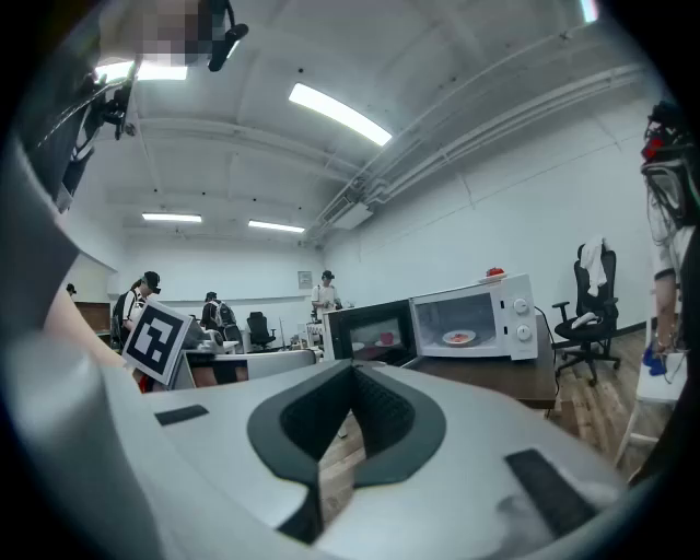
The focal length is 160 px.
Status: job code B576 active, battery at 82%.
1. At what distance from the camera does point (305, 279) appear? [cm] Number only.
463
2. Checking: how far is the plate at (462, 337) from my camera right now? [cm] Number only.
53
3. Taking 200 cm as the threshold, is point (275, 294) beyond it from the camera?
yes
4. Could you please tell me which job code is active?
Job code B576.
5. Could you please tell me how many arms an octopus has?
Eight arms.
6. Taking point (246, 293) as the closer one, how much farther is point (286, 270)? [cm] Number only.
71
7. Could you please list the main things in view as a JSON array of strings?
["microwave", "plate", "office chairs", "white cloth", "people", "black-and-white marker", "ceiling lights", "table", "gripper"]
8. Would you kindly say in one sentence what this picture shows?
A wide-angle view over a gripper shows an open white microwave on a table in a bright room where several people are standing.
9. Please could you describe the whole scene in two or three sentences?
The view is through a fisheye lens in a white-walled room with bright ceiling lights and a wood-look floor. A microwave stands with its door open beyond the gripper, and a black office chair with a white cloth over it is to the right. Several people in dark caps are standing in the background on the left and in the middle.
